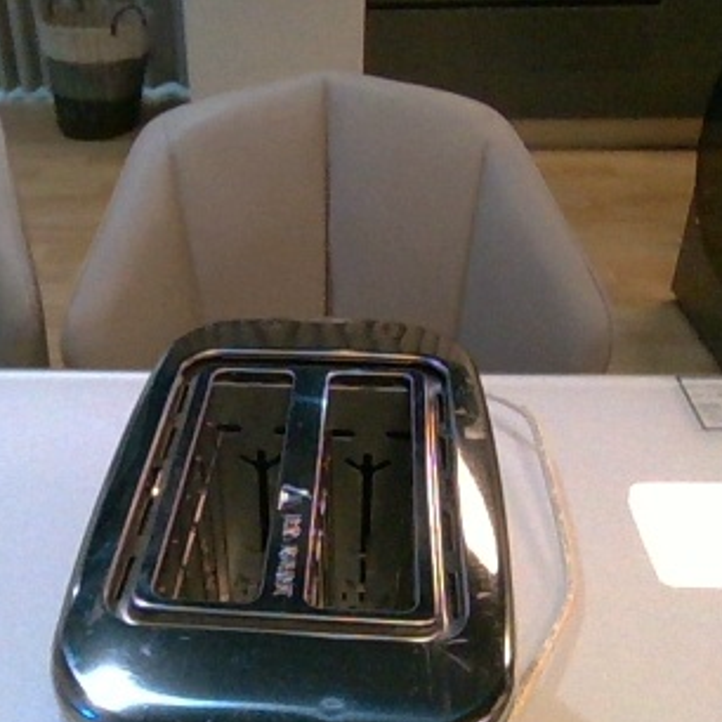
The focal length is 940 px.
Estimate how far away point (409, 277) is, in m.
0.92
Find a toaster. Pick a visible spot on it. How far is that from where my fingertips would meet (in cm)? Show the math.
Where the fingertips would meet: pixel (354, 597), depth ≈ 10.0 cm
Toaster: pixel (284, 664), depth ≈ 28.8 cm
Forward = object depth − fingertip depth = 28.8 − 10.0 = 18.8 cm
Right of the fingertips ≈ -0.7 cm
Down from the fingertips ≈ 6.3 cm
Straight-line distance = √(forward² + right² + down²) = √(18.8² + (-0.7)² + 6.3²) = 19.8 cm
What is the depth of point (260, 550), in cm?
48.7
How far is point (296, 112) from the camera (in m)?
0.92
